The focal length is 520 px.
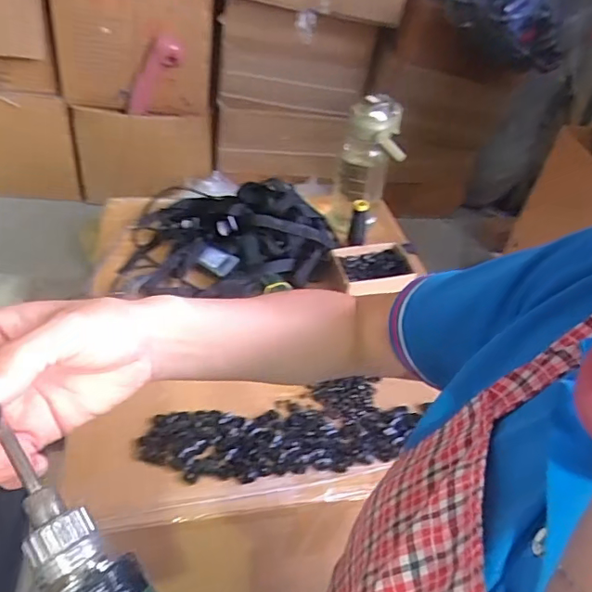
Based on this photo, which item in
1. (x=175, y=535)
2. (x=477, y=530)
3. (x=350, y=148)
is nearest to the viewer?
(x=477, y=530)

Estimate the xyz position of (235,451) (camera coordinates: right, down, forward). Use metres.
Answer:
(-0.075, 0.193, 0.650)

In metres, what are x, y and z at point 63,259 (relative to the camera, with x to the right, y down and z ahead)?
(-1.105, -0.174, 2.493)

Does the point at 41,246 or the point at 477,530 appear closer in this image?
the point at 477,530

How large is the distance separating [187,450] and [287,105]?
2.034 m

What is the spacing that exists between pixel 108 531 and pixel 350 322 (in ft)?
1.197

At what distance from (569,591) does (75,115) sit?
2.413m

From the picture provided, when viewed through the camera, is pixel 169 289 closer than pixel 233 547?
No

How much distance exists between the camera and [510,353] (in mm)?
287

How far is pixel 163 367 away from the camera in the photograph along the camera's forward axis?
0.324m

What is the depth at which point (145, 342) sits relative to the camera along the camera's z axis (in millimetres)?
301

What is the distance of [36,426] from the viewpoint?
0.910 feet

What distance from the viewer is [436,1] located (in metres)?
2.231

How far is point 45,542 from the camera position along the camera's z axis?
192 mm

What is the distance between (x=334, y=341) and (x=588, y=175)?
4.938 ft

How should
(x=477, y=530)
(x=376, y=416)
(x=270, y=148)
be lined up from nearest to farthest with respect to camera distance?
(x=477, y=530), (x=376, y=416), (x=270, y=148)

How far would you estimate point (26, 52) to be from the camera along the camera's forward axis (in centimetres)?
218.4

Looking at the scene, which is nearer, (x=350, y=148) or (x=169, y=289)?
(x=169, y=289)

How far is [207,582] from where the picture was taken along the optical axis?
66.7 centimetres

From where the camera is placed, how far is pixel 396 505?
0.268 meters

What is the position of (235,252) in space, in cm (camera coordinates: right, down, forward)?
(-10.6, -7.5, 91.3)

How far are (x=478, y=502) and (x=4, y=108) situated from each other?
253.8 centimetres

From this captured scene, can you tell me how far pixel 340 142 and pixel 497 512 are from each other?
7.888 feet
